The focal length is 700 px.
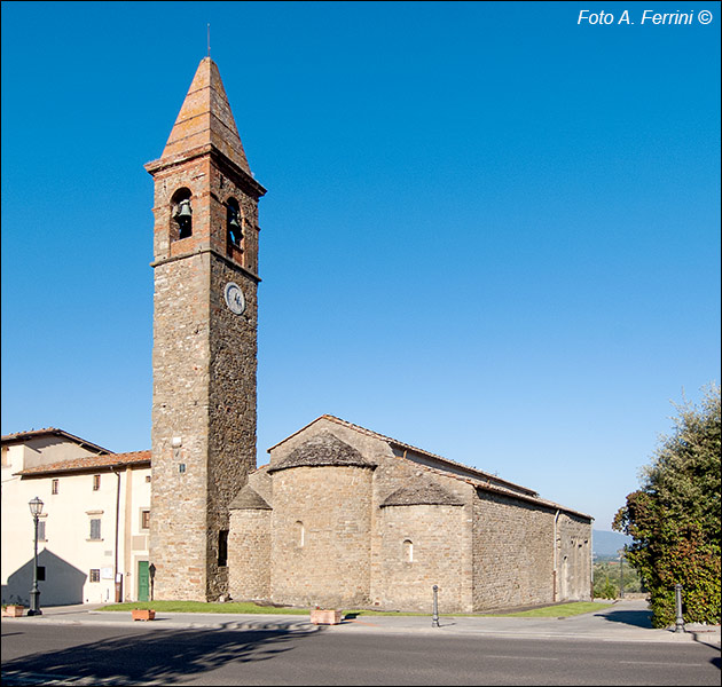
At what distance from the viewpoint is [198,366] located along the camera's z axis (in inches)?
1154

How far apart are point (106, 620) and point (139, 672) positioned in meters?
12.1

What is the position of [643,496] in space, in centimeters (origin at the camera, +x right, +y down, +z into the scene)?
(831, 450, 2048)

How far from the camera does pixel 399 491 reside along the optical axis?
27.2 m

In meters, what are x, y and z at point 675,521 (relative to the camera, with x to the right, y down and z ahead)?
(8.62, 4.88, 19.08)

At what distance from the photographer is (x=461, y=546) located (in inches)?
1006

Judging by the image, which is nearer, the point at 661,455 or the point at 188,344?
the point at 661,455

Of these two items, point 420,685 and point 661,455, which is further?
point 661,455

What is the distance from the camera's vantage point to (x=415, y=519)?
26.3 meters

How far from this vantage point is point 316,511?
89.2 feet

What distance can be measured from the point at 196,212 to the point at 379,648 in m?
21.2

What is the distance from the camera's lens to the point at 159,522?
2914cm

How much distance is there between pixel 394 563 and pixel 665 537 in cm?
1056

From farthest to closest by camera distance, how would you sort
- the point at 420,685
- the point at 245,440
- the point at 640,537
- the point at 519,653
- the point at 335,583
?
the point at 245,440 → the point at 335,583 → the point at 640,537 → the point at 519,653 → the point at 420,685

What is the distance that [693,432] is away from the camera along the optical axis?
1972cm

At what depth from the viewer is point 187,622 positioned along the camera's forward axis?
21672 mm

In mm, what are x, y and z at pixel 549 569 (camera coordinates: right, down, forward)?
(9160, 10998, 33844)

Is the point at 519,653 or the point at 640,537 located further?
the point at 640,537

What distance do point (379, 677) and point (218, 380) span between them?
19660 mm

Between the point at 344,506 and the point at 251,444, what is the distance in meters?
6.46

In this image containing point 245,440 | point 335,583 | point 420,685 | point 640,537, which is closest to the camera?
point 420,685

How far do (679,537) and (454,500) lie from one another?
8900mm

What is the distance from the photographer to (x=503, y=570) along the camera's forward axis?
28219 millimetres
